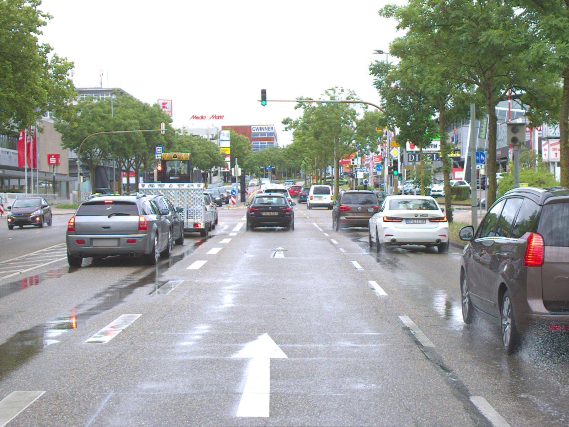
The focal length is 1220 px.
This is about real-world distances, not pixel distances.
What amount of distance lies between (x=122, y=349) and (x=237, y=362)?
1.44 m

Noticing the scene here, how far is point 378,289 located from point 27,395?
34.8ft

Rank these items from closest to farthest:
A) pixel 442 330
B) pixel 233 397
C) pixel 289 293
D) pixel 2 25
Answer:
pixel 233 397, pixel 442 330, pixel 289 293, pixel 2 25

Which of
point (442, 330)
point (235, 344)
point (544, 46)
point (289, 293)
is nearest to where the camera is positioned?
point (235, 344)

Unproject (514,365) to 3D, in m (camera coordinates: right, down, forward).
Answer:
(2.07, 1.36, 10.92)

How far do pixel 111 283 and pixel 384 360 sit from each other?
10.2 m

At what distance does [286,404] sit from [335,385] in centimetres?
84

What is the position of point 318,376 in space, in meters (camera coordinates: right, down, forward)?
(0.29, 1.38, 10.36)

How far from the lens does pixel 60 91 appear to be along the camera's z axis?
4594 cm

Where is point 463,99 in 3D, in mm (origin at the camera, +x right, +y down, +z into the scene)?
(6057, -3849, 41185)

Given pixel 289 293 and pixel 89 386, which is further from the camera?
pixel 289 293

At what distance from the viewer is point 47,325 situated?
14433 mm

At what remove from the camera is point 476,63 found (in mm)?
30327

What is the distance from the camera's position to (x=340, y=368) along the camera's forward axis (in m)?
10.9

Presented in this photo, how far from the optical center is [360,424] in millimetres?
8182

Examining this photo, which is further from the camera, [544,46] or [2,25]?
[2,25]

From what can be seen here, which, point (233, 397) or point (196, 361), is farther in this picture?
point (196, 361)

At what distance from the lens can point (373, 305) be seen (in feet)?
54.7

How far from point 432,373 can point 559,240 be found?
1682mm

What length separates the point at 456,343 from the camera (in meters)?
12.5

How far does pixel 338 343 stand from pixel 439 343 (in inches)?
40.9

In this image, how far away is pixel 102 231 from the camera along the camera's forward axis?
24.9 m

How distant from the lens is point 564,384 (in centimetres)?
983
